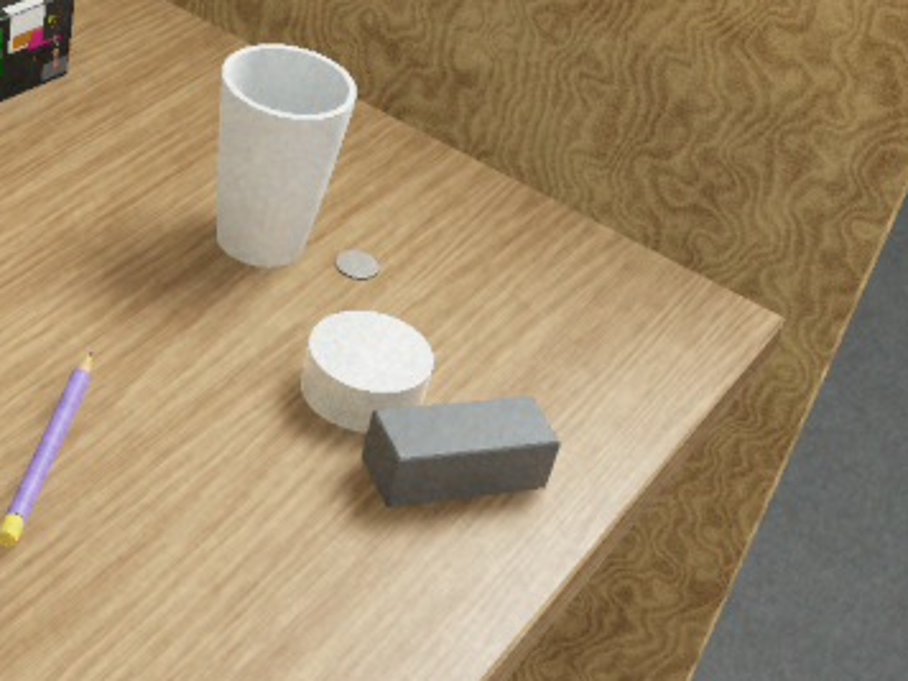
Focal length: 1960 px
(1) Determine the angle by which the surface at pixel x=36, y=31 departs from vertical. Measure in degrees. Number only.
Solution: 0
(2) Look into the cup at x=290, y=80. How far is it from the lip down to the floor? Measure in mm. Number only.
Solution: 93
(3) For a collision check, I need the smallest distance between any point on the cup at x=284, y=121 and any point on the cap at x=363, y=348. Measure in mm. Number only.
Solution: 65
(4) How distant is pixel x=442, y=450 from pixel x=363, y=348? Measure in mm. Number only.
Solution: 77
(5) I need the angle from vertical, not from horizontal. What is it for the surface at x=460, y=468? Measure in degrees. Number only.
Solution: 1
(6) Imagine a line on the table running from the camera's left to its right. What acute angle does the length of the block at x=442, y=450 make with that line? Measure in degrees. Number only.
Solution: 22
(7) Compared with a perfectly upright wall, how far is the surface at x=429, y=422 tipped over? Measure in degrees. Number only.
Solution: 90
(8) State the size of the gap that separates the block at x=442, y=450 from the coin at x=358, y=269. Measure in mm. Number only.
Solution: 126
